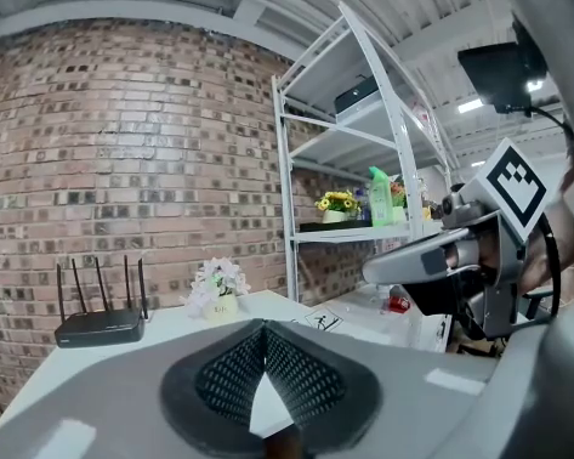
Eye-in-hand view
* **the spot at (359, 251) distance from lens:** 134.9 centimetres
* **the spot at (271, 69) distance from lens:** 99.7 centimetres
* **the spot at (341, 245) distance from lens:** 122.1 centimetres
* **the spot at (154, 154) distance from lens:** 59.6 centimetres
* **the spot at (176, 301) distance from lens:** 61.7 centimetres
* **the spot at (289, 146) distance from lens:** 101.8 centimetres
